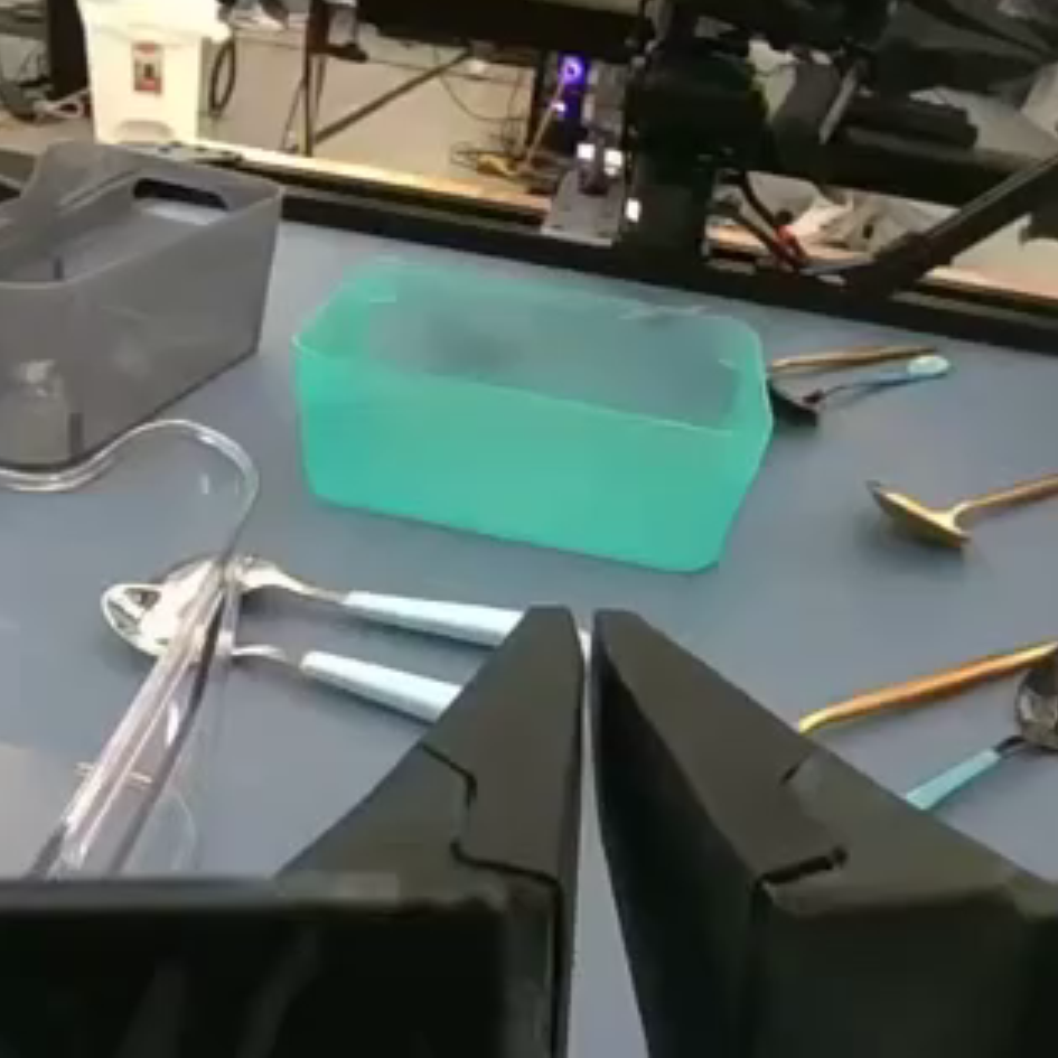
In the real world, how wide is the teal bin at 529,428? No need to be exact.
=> Roughly 18 centimeters.
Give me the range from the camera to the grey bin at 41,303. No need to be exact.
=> Roughly 40 centimeters.
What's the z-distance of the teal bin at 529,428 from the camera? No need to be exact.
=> Roughly 40 centimeters.
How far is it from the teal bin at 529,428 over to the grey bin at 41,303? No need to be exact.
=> Roughly 19 centimeters.
